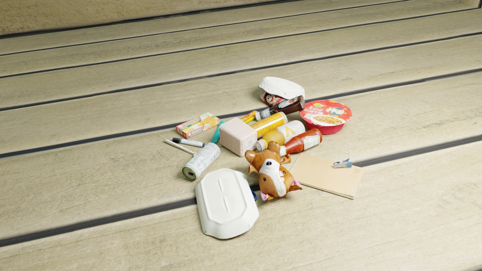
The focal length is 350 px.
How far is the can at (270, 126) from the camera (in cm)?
125.5
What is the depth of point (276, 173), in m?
0.961
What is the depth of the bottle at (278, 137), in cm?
121.0
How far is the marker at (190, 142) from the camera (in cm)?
126.4
